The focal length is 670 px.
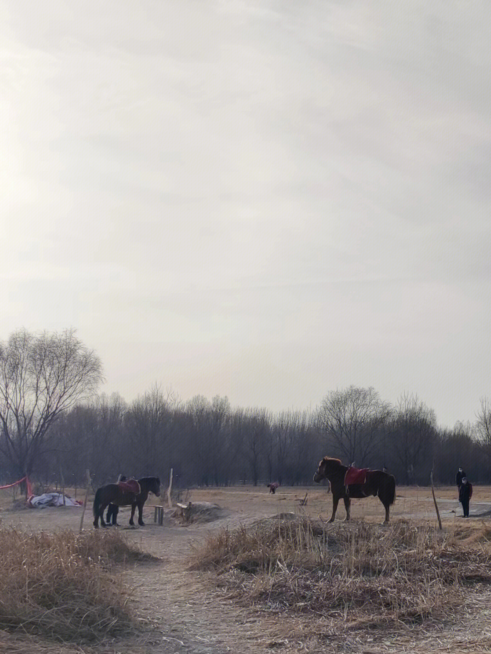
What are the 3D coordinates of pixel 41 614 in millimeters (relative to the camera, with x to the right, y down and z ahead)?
(-2138, 3007, 7031)

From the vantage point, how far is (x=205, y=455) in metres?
69.8

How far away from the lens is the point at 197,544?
44.1 ft

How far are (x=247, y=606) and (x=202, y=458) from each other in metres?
61.7

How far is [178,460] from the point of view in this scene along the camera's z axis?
2554 inches

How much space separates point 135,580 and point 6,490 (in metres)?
37.4

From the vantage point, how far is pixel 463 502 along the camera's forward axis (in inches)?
822

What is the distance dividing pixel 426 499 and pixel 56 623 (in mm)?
27063

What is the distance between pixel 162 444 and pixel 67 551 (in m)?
55.4

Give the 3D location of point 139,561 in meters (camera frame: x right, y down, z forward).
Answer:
(-1.90, 4.19, 12.04)

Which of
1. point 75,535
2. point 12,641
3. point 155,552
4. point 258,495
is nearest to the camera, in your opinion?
point 12,641

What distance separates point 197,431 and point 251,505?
43.9m

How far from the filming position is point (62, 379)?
4419 centimetres

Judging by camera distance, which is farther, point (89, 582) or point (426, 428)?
point (426, 428)

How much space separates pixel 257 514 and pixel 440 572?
10.0 meters

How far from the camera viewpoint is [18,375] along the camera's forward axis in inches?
1730

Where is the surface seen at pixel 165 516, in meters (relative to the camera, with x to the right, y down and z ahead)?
(-2.92, 6.90, 24.47)

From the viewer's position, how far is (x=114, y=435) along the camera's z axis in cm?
6347

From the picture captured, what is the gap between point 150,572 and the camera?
11.2 m

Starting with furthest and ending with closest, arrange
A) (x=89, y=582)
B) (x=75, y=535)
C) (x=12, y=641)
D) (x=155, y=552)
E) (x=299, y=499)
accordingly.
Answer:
(x=299, y=499) → (x=155, y=552) → (x=75, y=535) → (x=89, y=582) → (x=12, y=641)

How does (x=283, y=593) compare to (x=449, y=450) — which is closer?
(x=283, y=593)

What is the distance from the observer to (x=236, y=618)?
812 centimetres
